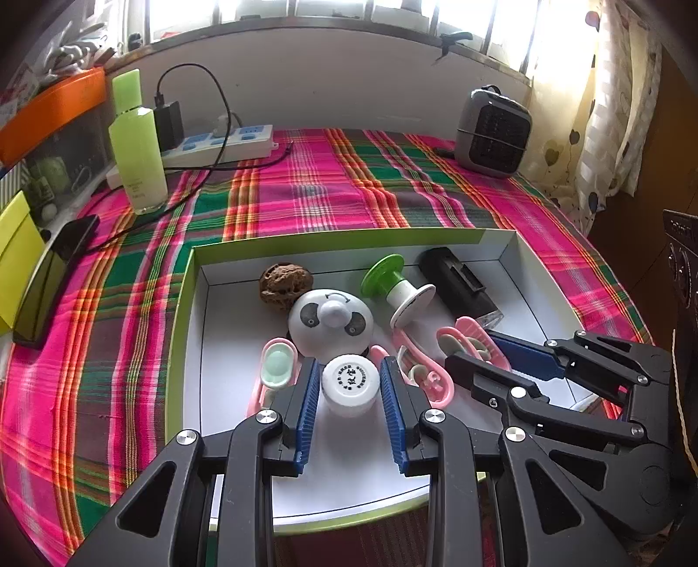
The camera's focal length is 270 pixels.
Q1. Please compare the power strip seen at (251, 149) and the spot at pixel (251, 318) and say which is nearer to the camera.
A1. The spot at pixel (251, 318).

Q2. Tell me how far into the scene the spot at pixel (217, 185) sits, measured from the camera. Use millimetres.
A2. 244 millimetres from the camera.

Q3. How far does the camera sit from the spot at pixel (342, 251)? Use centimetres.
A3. About 16.6 centimetres from the camera.

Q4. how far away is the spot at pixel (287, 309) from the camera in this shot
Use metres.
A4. I'd estimate 0.144 metres.

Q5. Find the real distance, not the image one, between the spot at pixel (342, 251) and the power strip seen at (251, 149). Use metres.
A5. My estimate is 0.225 metres.

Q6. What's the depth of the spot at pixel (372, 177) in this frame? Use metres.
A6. Around 0.281 metres.

